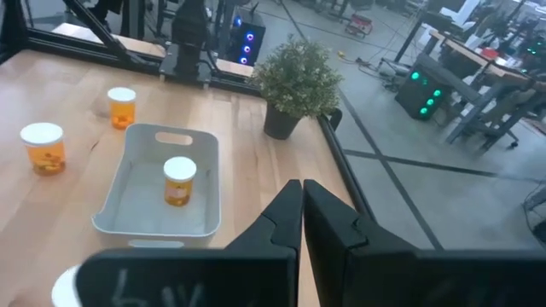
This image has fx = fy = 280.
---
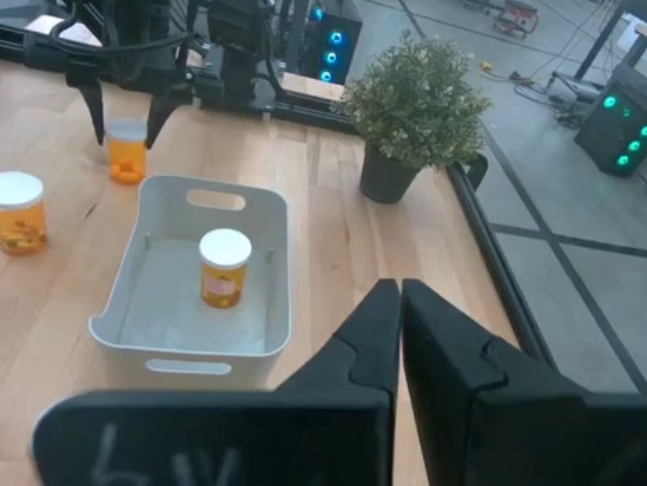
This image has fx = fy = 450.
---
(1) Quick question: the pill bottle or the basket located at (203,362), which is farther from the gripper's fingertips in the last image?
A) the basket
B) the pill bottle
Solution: B) the pill bottle
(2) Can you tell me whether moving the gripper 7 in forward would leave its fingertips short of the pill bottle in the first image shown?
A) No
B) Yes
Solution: B) Yes
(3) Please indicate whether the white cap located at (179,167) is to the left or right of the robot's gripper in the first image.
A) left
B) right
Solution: A) left
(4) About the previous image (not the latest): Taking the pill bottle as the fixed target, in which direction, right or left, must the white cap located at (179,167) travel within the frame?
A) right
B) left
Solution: B) left
